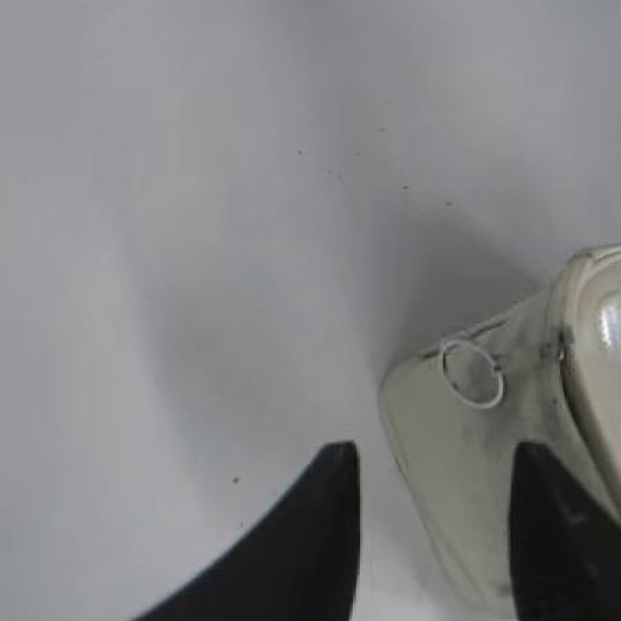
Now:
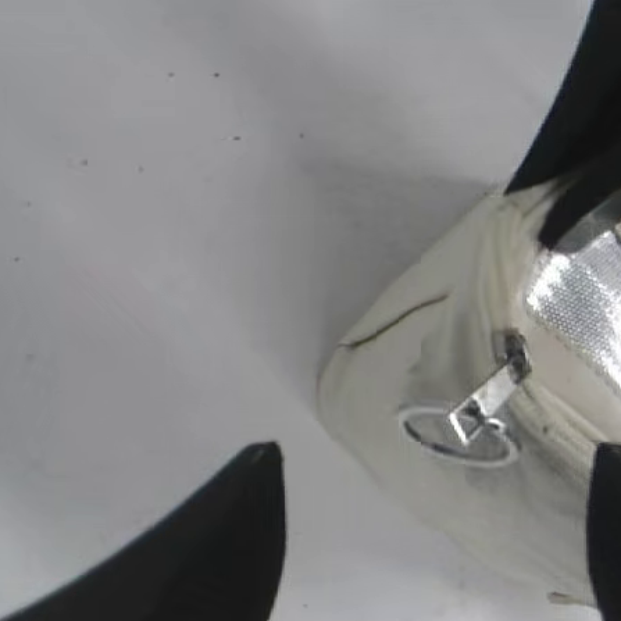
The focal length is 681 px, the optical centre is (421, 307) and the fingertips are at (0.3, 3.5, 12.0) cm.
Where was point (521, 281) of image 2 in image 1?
[588, 305]
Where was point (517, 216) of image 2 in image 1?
[591, 259]
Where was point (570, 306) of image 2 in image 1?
out of view
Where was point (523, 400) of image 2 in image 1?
[553, 377]
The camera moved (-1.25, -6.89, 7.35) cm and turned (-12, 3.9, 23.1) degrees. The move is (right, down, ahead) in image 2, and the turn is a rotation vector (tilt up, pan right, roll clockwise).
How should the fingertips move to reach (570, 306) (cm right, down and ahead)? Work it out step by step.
Match in image 1: out of view, so can't triangulate
Depth by eye ≈ 18.0 cm
Right of the camera = (x - centre x) × depth / focal length = (570 - 421) × 18.0 / 681 = 3.9 cm
Down from the camera = (y - centre y) × depth / focal length = (306 - 307) × 18.0 / 681 = 0.0 cm
Offset = (right, down, depth) - fingertips = (3.9, 0.0, 18.0) - (0.3, 3.5, 12.0) = (3.6, -3.5, 6.0) cm
Would the fingertips close on that exact spot? no
